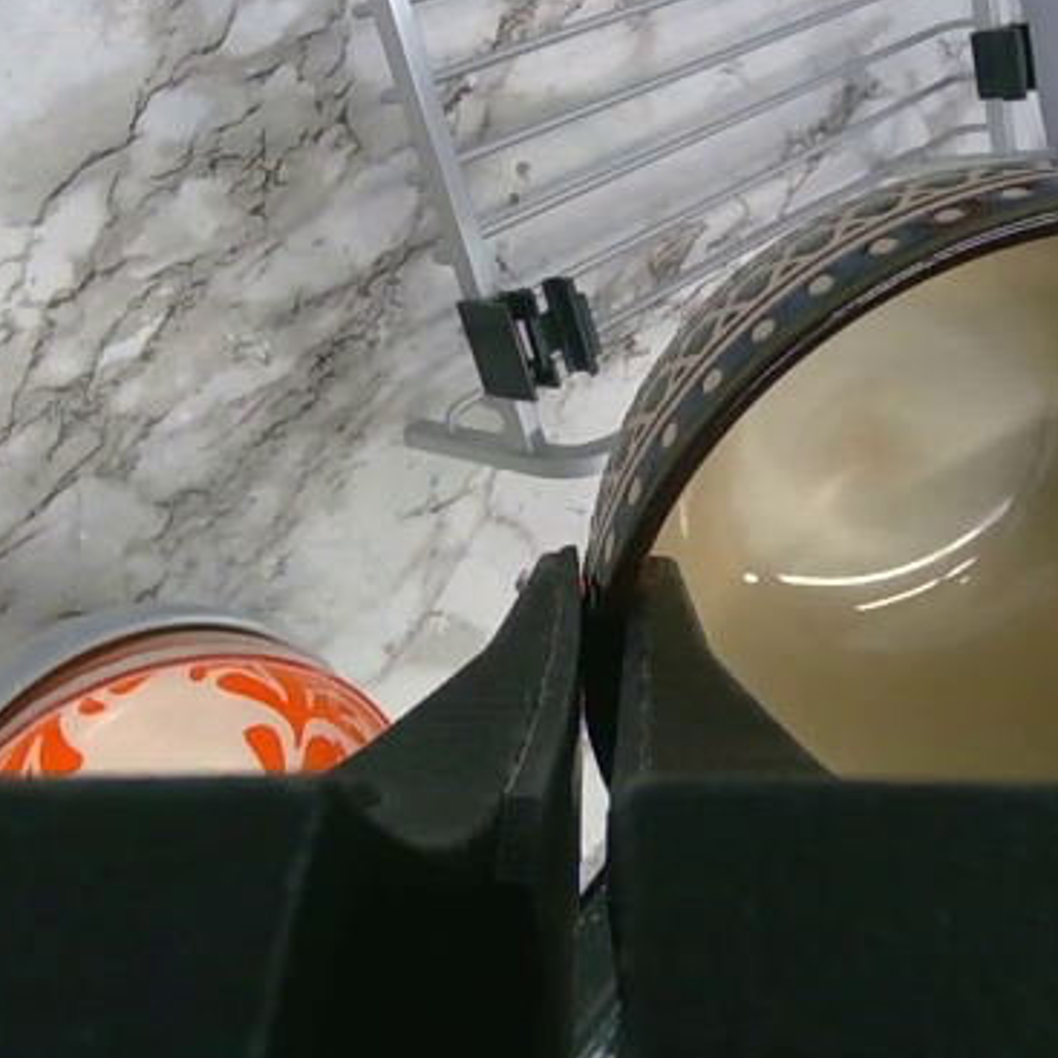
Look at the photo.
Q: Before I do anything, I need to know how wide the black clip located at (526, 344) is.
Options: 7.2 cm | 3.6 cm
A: 3.6 cm
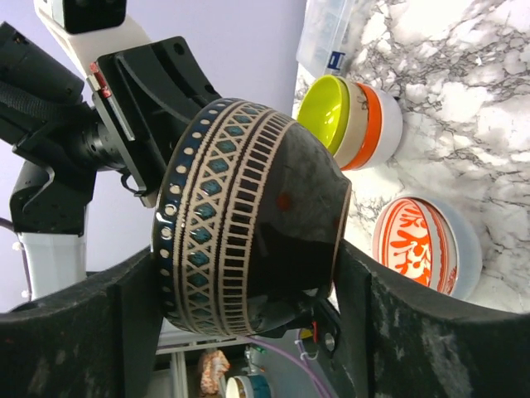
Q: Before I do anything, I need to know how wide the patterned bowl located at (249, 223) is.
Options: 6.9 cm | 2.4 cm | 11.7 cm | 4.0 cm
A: 6.9 cm
